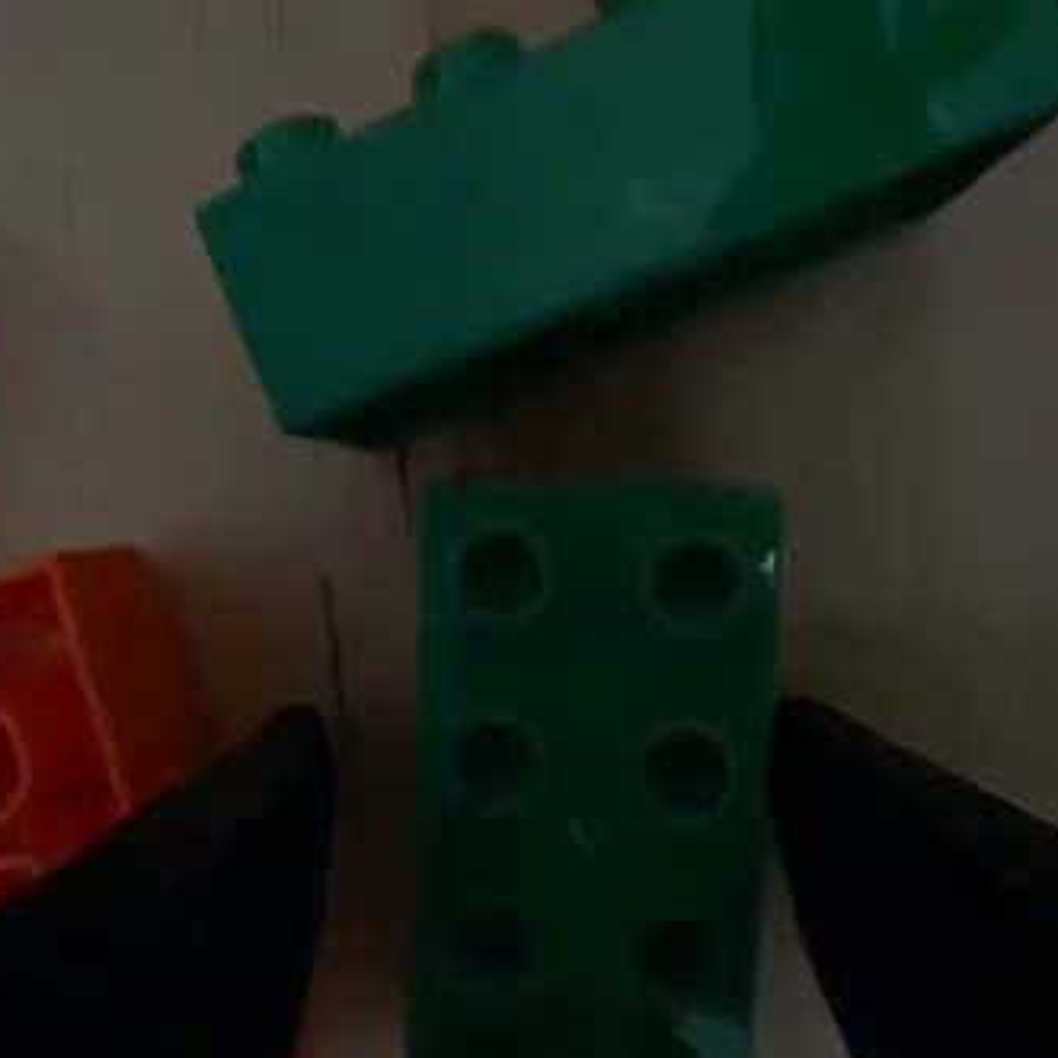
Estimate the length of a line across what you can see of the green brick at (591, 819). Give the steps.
Physical size ≈ 2.9 cm
Edge pixels: (416, 815), (761, 823)
Size in pixels = √((761 − 416)² + (823 − 815)²) = 345 px
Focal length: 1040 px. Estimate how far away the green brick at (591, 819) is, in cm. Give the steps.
Distance from the camera = focal length × physical size / size in pixels = 1040 × 2.9 / 345 = 8.7 cm
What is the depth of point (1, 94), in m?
0.107
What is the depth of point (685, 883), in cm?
8.7
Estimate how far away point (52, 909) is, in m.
0.064
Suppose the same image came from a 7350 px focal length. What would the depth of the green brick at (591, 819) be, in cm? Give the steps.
Distance from the camera = focal length × physical size / size in pixels = 7350 × 2.9 / 345 = 61.8 cm
